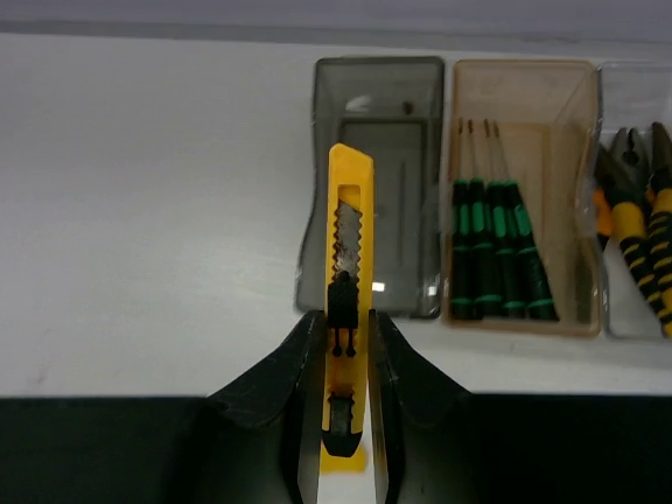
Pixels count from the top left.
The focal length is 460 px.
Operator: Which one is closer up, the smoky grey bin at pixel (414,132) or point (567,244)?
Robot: Point (567,244)
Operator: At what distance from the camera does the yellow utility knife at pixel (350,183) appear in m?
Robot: Approx. 0.130 m
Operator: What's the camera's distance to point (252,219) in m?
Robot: Approx. 0.339 m
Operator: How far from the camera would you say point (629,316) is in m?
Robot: Approx. 0.288 m
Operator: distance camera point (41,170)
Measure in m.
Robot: Approx. 0.373 m
